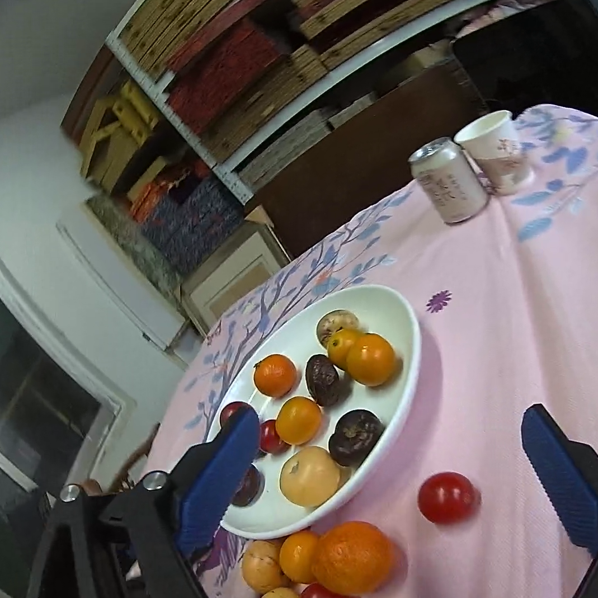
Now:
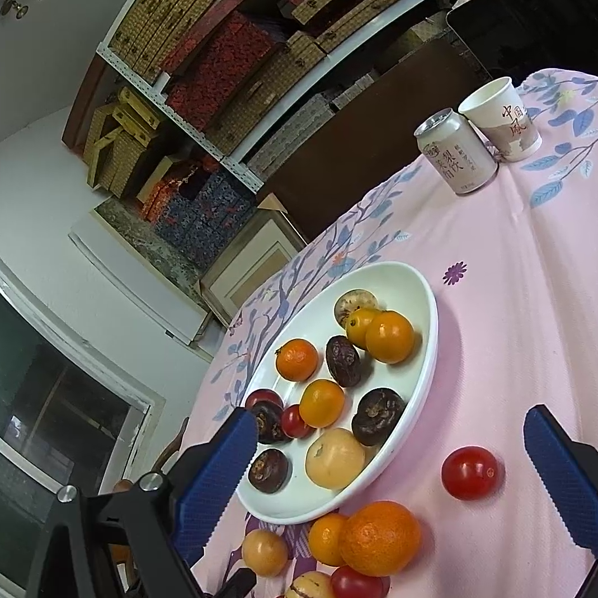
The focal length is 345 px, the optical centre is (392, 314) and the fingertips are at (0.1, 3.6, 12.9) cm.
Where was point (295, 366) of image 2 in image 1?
[272, 381]
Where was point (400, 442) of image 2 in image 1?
[377, 464]
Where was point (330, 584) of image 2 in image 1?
out of view
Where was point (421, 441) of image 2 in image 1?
[398, 464]
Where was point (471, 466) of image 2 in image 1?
[448, 491]
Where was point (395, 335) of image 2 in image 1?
[376, 358]
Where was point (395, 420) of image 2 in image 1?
[373, 443]
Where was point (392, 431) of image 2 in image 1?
[369, 452]
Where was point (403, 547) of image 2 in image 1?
[376, 567]
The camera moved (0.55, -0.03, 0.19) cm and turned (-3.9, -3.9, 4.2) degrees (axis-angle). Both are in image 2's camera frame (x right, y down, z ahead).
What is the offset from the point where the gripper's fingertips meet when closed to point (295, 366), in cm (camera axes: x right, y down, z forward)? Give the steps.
Match in image 1: (272, 381)
Lens distortion: small
Corrected for the turn = (272, 381) rotated by (3.9, 3.9, -4.2) degrees = (303, 363)
Shift in x = 303 − 295 = 8 px, too small to triangulate
Estimated depth ≈ 33.2 cm
Right of the camera ≈ -9.7 cm
Down from the camera ≈ 5.1 cm
Offset = (right, down, depth) − fingertips = (-9.7, 5.1, 33.2) − (0.1, 3.6, 12.9) = (-9.8, 1.5, 20.3) cm
Between the fingers? no
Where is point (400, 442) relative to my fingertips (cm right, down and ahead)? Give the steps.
Match in image 1: (377, 464)
Lens distortion: too large to triangulate
Estimated depth ≈ 19.0 cm
Right of the camera ≈ 0.5 cm
Down from the camera ≈ 7.4 cm
Offset = (right, down, depth) − fingertips = (0.5, 7.4, 19.0) − (0.1, 3.6, 12.9) = (0.4, 3.8, 6.1) cm
Between the fingers? no
